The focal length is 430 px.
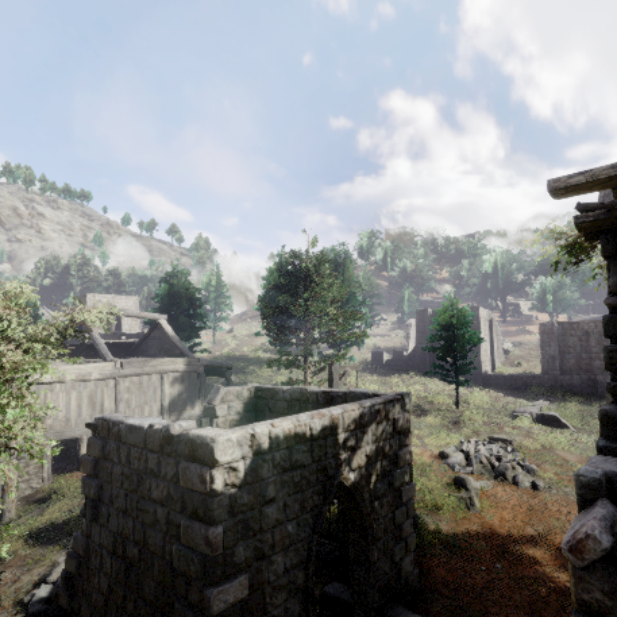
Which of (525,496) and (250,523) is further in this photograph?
(525,496)

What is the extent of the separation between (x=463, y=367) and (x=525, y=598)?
55.6 feet

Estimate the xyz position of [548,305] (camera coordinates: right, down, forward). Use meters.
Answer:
(34.35, -0.29, 59.32)

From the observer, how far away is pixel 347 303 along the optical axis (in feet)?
111

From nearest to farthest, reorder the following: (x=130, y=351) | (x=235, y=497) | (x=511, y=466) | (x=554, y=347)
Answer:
(x=235, y=497) < (x=511, y=466) < (x=130, y=351) < (x=554, y=347)

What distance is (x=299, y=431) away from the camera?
793 centimetres

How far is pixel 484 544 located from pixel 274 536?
877cm

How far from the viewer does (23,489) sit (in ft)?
62.7

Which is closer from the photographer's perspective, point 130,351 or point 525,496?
point 525,496

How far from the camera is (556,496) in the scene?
16068mm

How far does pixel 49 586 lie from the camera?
37.6 ft

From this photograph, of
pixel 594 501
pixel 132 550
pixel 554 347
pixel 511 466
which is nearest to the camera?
pixel 594 501

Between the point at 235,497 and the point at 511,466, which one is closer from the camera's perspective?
the point at 235,497

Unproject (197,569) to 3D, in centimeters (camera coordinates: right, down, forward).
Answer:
(-161, 385, 656)

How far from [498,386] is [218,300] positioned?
43.2 metres

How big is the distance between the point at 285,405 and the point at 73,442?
17.9 metres

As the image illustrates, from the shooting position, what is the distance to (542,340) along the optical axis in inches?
1359

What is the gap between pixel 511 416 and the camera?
27.1 m

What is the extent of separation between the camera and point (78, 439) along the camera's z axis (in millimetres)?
20833

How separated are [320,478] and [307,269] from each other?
18187 millimetres

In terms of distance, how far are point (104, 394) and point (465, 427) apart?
1928 cm

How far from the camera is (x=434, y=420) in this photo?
25.3 m

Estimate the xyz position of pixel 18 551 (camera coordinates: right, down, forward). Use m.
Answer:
(-8.55, 7.22, 13.56)
